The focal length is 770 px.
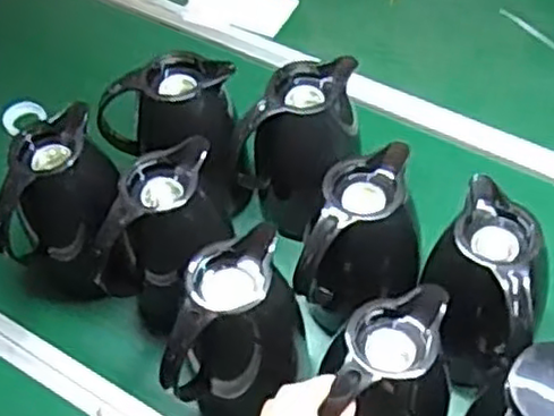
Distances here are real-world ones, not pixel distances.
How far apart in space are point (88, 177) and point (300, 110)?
0.237 m

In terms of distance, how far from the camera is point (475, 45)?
1144 mm

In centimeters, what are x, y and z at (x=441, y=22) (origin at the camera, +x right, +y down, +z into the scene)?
(25.2, -28.3, 118.8)

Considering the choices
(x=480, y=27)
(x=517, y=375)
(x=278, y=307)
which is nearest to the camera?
(x=517, y=375)

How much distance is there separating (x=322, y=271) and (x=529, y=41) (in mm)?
559

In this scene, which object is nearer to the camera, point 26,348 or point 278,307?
point 278,307

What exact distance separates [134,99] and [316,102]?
212 mm

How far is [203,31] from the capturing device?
1.184m

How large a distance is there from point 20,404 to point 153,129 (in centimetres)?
34.8

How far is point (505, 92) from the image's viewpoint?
1.084 metres

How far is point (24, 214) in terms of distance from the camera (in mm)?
827

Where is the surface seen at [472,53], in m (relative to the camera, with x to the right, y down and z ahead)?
(0.288, -0.225, 1.135)

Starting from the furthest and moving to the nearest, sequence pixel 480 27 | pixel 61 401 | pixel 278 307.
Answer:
pixel 480 27
pixel 61 401
pixel 278 307

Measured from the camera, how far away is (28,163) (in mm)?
818

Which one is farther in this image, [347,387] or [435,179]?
[435,179]

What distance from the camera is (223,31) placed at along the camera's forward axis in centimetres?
118.7

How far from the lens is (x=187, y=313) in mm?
670

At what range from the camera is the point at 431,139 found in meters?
0.910

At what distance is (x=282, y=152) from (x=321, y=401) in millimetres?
346

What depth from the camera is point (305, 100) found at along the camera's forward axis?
0.843 m

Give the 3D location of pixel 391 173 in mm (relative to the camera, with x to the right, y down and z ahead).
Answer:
(113, -33, 754)

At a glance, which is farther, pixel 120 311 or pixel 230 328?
pixel 120 311

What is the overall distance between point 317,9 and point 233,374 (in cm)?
68.1
